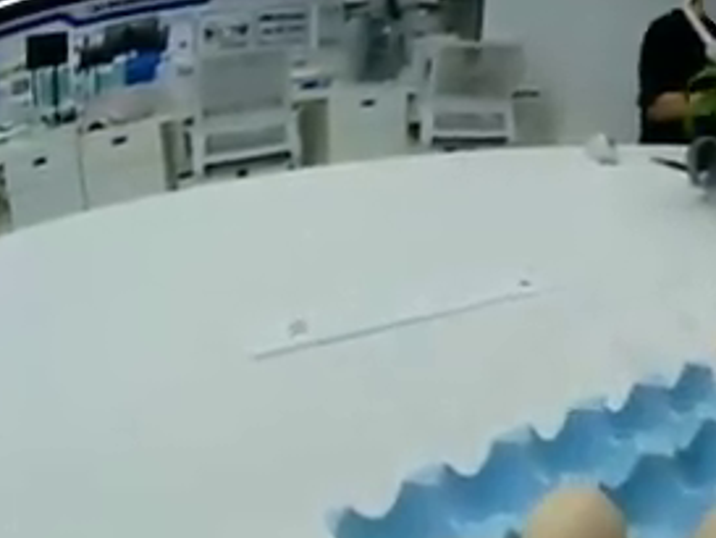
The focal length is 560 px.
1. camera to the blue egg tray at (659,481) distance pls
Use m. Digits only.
0.207
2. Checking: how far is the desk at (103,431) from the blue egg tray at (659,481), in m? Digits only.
0.333
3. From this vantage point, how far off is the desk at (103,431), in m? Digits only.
0.335
